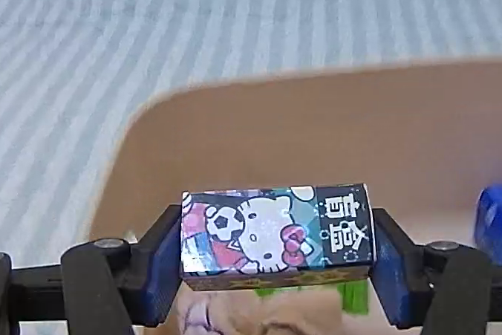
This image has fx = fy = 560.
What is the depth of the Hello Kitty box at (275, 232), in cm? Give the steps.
True size ~ 2.5 cm
Endpoints: (273, 188), (279, 286)
Size in pixels = sqrt((279 - 273)**2 + (286 - 188)**2) = 98 px
Depth = focal length * true size / size in pixels = 560 * 2.5 / 98 = 14.3 cm
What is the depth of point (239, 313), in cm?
21.6
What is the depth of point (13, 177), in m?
0.346
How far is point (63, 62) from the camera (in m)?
0.461
